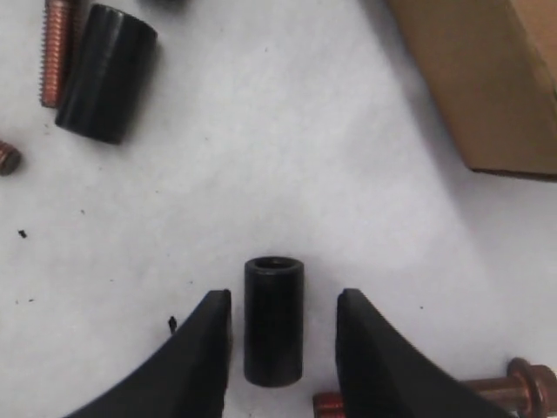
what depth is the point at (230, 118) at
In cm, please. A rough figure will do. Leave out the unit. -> 14
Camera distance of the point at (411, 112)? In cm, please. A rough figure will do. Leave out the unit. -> 14
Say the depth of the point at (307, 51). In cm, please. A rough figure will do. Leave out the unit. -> 13
